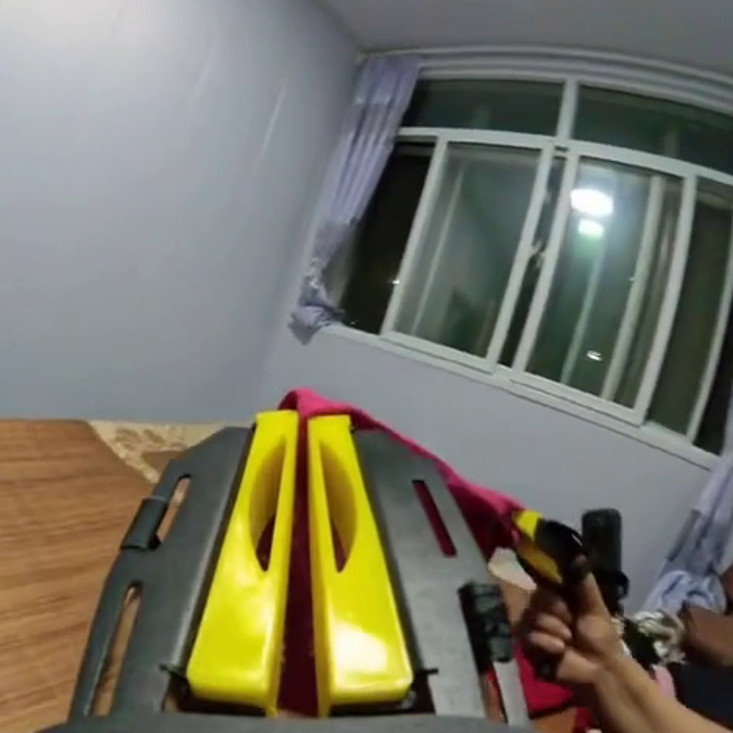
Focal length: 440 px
I want to know how far point (159, 103) is from the camera.
approx. 2.82m
Depth reading at point (421, 345)?
approx. 4.13m
Is point (309, 103) at less than 5.8m from the camera?
yes
how far away is point (120, 245) from the camera in this shot
approx. 2.94m
